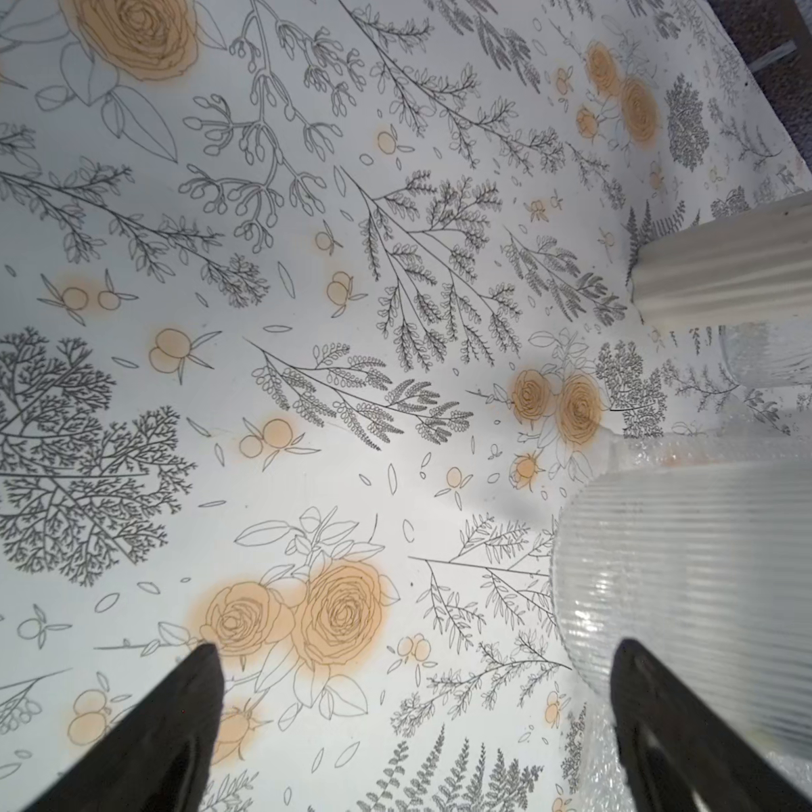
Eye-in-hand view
how far is the hand from the white ribbed vase @ x=809, y=238 at the finger tips
Measure in mm. Format: JSON -> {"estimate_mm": 258}
